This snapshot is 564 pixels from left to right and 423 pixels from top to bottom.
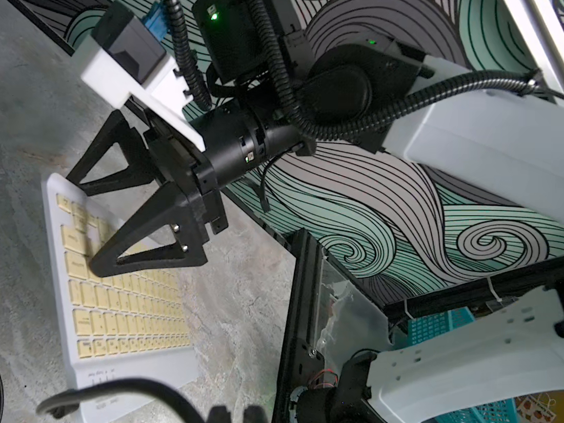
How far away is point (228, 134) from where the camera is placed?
0.842 ft

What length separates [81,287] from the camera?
0.201 meters

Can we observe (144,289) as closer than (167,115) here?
No

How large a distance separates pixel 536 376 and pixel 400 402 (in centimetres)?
12.0

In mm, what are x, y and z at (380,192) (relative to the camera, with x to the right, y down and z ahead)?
(162, -29, 624)

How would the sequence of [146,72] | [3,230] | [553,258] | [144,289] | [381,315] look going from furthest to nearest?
[381,315], [553,258], [3,230], [144,289], [146,72]

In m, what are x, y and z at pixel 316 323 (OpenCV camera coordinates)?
(0.053, 0.181, 0.599)

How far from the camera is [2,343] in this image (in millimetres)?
266

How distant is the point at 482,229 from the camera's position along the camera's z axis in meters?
0.650

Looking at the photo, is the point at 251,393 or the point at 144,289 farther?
the point at 251,393

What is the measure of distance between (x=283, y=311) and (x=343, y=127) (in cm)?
37.3

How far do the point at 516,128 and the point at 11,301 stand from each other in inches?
16.47

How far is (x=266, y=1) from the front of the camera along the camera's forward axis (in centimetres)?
25.4

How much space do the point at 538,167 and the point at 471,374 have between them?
187 mm

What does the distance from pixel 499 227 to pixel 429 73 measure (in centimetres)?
48.4

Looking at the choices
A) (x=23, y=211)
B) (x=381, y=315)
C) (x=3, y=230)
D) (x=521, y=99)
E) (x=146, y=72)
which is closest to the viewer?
(x=146, y=72)

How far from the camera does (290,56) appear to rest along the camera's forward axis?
26.5cm

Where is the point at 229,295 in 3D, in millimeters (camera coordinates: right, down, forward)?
(-79, 114, 486)

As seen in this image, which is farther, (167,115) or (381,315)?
(381,315)

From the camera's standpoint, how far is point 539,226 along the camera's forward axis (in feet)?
2.066

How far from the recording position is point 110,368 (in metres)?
0.198

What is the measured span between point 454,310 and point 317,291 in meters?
0.320

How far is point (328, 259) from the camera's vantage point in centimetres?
72.5
